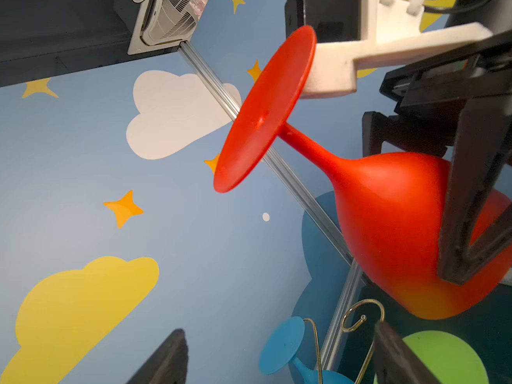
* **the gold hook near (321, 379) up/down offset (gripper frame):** Down by 261 millimetres
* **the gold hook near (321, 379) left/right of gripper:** Right
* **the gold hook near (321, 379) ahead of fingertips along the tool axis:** 123 millimetres
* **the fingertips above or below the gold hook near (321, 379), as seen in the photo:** Above
